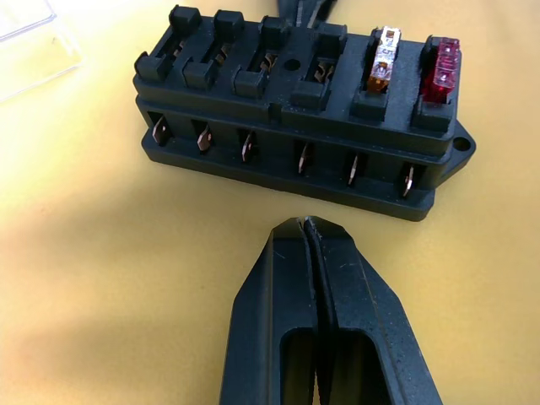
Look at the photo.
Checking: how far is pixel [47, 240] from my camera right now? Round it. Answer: 0.11 metres from the camera.
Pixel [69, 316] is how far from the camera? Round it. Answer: Looks like 0.10 metres.
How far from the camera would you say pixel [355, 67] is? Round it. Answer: 0.09 metres, roughly.
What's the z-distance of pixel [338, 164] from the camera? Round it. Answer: Roughly 0.10 metres.
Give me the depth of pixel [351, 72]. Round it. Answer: I'd estimate 0.09 metres.
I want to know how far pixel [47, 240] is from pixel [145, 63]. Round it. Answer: 0.07 metres
